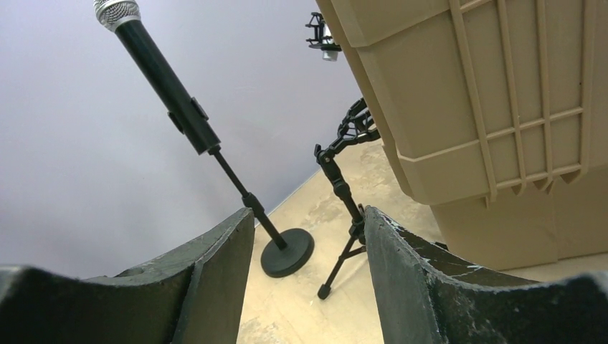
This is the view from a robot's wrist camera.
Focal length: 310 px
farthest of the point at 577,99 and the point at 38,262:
the point at 38,262
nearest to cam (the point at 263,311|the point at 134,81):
the point at 263,311
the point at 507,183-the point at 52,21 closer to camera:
the point at 507,183
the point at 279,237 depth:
57.3 cm
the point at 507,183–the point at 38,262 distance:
75.4 cm
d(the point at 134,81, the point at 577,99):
67.1 cm
